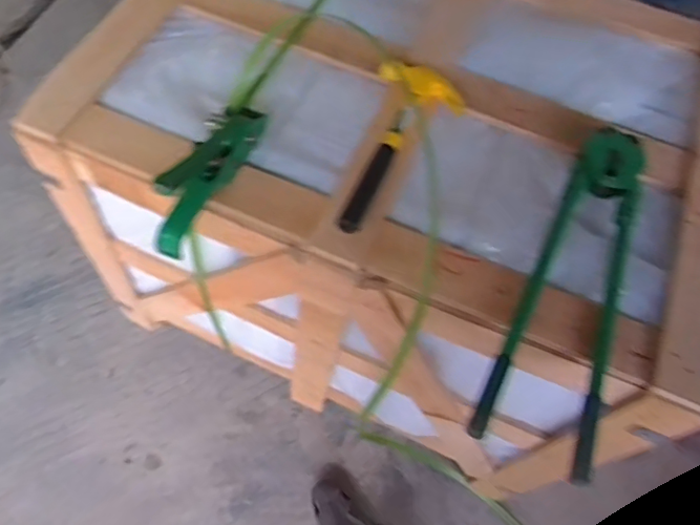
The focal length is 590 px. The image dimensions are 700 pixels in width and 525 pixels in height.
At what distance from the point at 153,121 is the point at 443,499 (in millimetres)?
1170

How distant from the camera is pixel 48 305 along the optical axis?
161.1cm

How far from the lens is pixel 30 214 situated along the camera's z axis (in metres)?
1.694

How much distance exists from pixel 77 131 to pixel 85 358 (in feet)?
2.936

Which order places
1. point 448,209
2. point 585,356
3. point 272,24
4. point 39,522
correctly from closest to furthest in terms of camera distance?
1. point 585,356
2. point 448,209
3. point 272,24
4. point 39,522

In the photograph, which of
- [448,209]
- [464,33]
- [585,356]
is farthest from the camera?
[464,33]

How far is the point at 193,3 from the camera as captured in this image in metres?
1.037

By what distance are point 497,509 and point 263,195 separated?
1114mm

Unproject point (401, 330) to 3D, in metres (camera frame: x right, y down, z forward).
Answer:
(0.077, 0.102, 0.895)

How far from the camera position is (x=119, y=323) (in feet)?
5.260

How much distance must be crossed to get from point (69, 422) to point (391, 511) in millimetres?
858

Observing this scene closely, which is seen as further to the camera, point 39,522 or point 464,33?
point 39,522

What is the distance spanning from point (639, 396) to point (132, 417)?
3.868 ft

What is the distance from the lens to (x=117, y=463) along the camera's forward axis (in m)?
1.423

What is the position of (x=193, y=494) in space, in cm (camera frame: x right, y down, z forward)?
(-38.0, 56.2, 140.7)

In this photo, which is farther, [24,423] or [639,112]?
[24,423]

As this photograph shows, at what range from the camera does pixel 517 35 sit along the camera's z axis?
112.6cm

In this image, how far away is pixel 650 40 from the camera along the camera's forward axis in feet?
3.709

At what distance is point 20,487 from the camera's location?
1399mm

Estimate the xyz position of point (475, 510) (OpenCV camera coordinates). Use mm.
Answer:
(320, 634, 1521)

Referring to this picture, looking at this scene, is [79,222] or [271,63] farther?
[79,222]

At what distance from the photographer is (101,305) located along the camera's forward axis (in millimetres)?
1624

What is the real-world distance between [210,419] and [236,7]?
984 millimetres
